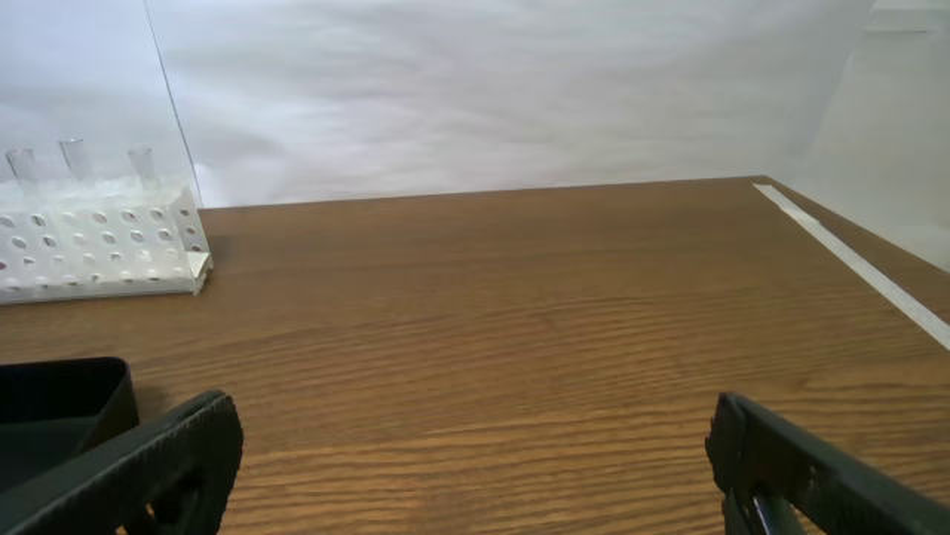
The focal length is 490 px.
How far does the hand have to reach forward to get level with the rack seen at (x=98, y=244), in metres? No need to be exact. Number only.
0.26

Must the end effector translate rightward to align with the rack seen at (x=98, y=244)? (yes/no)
No

